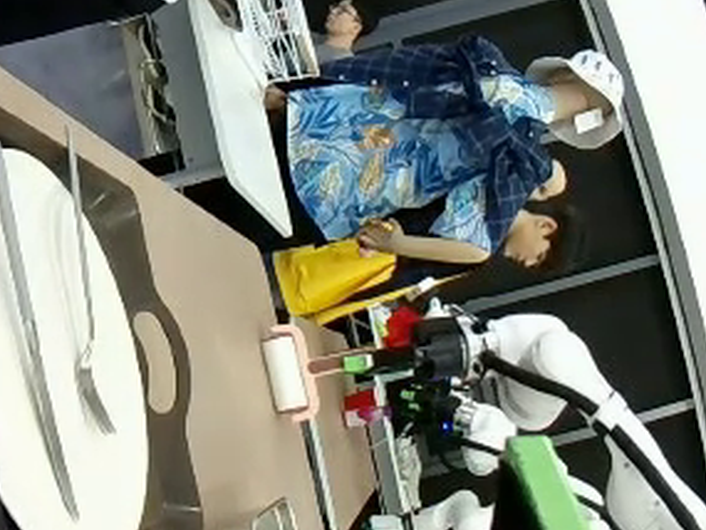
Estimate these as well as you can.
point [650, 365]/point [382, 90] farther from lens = Point [650, 365]
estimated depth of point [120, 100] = 3.61 meters
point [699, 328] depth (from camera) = 4.46 meters
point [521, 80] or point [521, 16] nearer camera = Point [521, 80]
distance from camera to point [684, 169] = 4.44 meters
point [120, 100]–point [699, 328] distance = 3.07 meters
